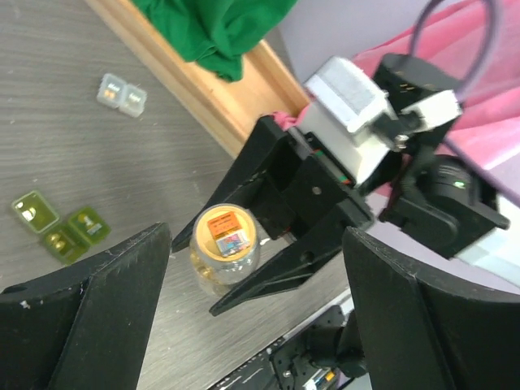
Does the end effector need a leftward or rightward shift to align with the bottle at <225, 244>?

left

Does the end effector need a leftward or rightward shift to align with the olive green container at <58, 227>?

left

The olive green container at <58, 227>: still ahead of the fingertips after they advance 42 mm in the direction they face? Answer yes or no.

Yes

